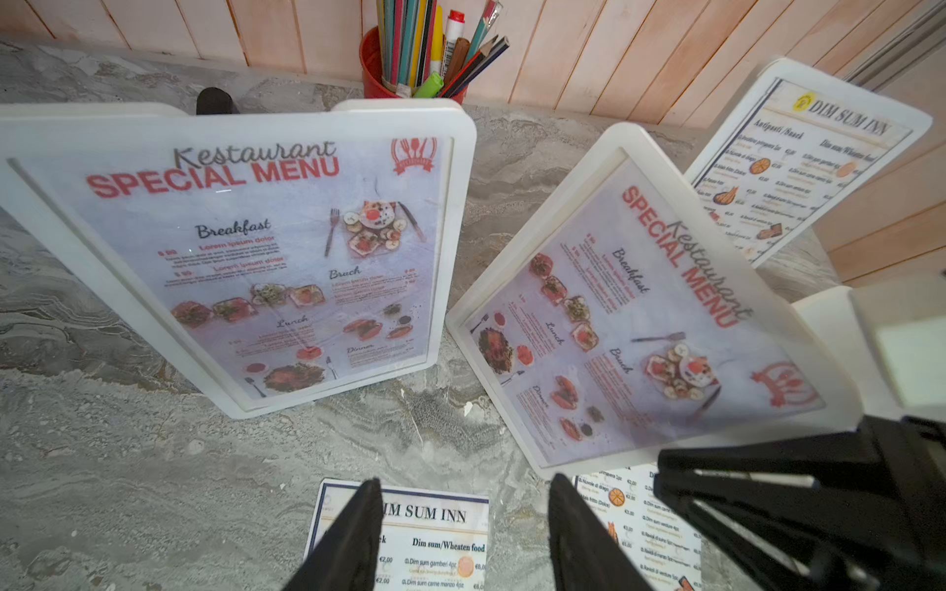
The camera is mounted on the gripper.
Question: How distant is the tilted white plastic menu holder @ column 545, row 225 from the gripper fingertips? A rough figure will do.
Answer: 0.14 metres away.

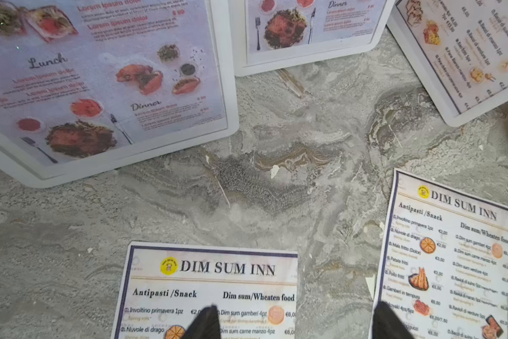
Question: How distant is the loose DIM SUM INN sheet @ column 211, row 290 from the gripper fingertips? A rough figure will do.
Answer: 0.16 metres away.

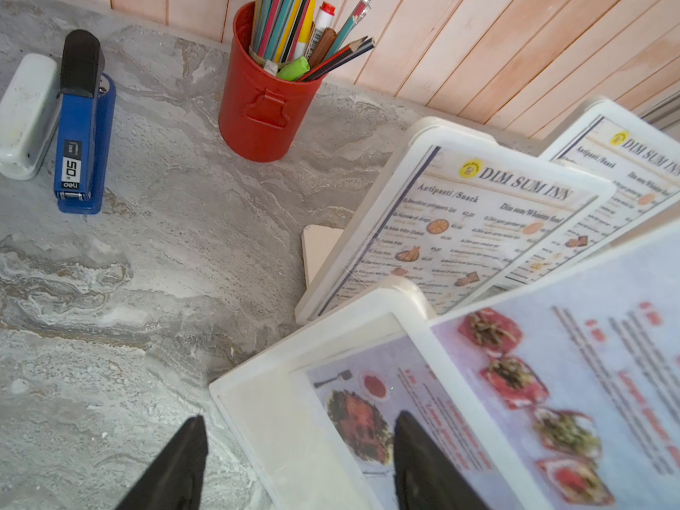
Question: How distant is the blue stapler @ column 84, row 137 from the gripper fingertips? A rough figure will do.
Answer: 0.29 metres away.

